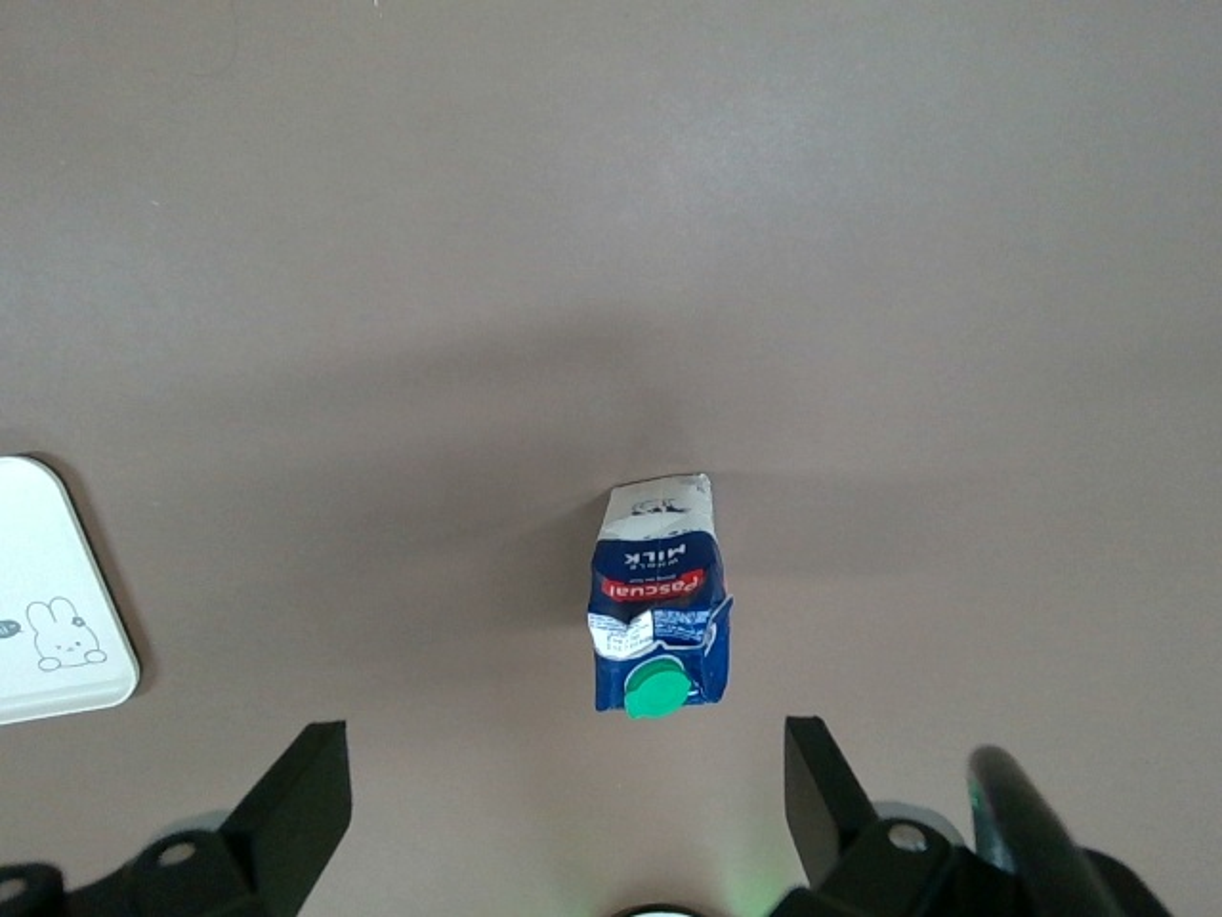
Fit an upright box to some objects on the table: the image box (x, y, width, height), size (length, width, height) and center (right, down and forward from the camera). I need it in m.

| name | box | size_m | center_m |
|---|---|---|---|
| blue milk carton | [588, 474, 145, 244] | [0.075, 0.074, 0.202] | [0.030, 0.070, 0.460] |

